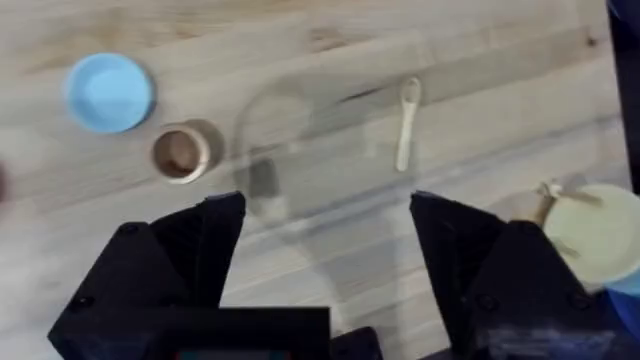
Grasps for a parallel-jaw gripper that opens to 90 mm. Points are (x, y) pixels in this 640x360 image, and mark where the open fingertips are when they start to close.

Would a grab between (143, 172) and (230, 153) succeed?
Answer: Yes

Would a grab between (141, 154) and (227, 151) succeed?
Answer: Yes

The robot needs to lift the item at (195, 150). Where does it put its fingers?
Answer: [[176, 113], [197, 188]]

